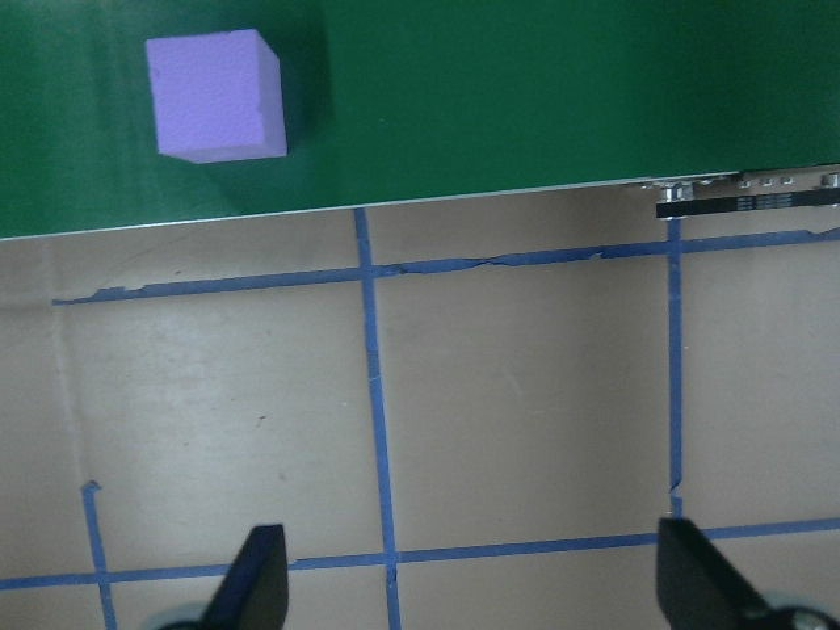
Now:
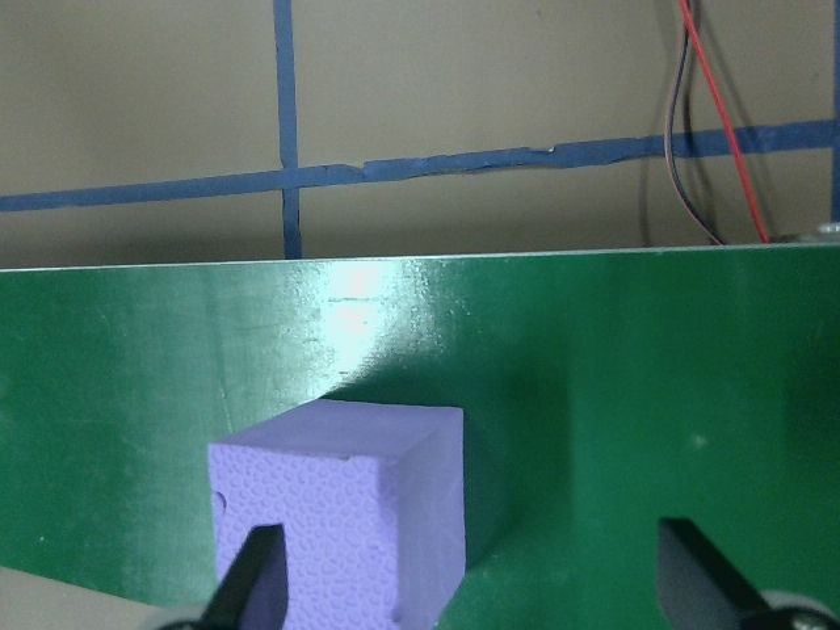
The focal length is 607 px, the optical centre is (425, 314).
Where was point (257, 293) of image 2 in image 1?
out of view
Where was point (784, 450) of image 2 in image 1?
[660, 39]
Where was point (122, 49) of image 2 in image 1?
out of view
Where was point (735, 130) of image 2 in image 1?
out of view
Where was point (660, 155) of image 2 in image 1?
out of view
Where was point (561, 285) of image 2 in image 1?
out of view
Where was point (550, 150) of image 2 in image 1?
out of view
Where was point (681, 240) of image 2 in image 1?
out of view
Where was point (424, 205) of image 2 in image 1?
out of view
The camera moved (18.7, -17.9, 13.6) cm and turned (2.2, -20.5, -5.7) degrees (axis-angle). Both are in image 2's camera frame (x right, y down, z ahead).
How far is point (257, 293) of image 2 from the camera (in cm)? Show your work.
Match in image 1: out of view, so can't triangulate
Depth ≈ 23.9 cm
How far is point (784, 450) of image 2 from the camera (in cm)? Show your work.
Match in image 1: (660, 39)
Lens distortion: small
With the camera's turn undone = (660, 39) rotated by (-2.2, 20.5, 5.7) degrees = (992, 44)
Parallax in y = 44 - 450 = -406 px
Pixels from centre = 44 - 314 = -270 px
Depth = (focal length * move down - pixels from centre * move ahead) / parallax = (607 * (-17.9) - (-270) * 13.6) / (-406) = (-10865.3 - (-3672)) / (-406) = -7193.3 / (-406) = 17.7 cm
